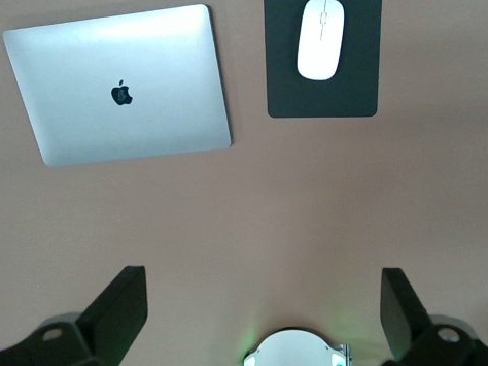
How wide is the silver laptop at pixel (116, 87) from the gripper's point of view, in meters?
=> 0.211 m
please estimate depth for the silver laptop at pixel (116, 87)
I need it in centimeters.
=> 59.0 cm
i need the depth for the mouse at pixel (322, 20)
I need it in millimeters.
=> 537 mm
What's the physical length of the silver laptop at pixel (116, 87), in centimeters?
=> 30.5 cm
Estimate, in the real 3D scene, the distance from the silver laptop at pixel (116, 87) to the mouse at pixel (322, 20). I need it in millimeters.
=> 317 mm
